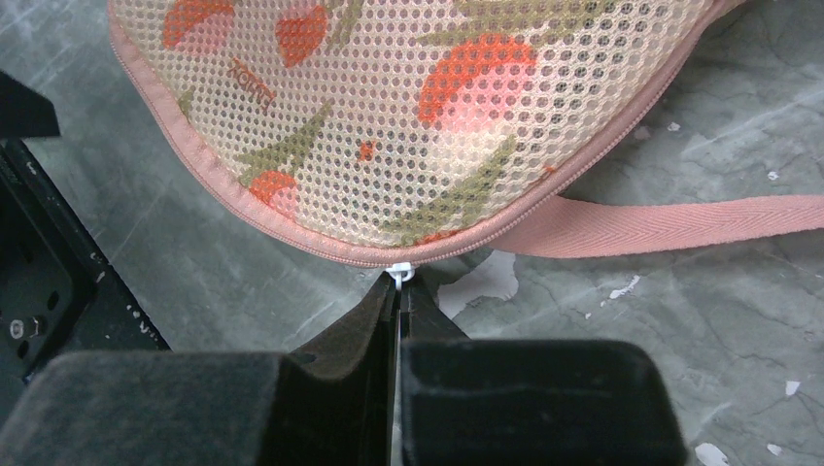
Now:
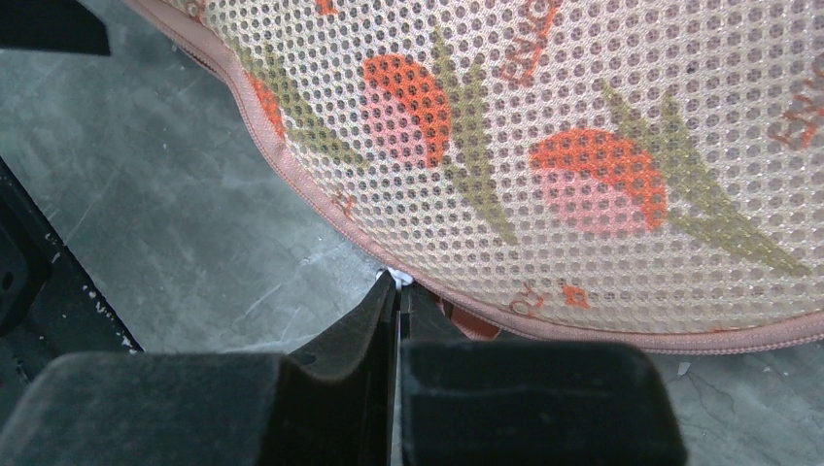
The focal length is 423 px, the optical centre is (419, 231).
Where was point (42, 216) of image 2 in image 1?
[88, 236]
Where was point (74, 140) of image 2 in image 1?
[122, 159]
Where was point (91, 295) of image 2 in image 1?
[135, 315]
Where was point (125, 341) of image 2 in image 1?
hidden
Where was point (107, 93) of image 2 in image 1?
hidden
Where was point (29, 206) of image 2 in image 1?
[76, 225]
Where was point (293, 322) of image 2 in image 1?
hidden
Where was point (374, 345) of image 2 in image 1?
on the gripper
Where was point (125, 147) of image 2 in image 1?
[173, 164]
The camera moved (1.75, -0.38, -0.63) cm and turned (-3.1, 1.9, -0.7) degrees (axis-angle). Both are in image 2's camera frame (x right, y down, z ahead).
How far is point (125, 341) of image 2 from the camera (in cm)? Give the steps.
Same point in image 1: hidden, so can't triangulate
Depth ~ 20.1 cm
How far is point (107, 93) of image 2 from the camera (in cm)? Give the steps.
Same point in image 1: hidden, so can't triangulate
Depth ~ 20.4 cm
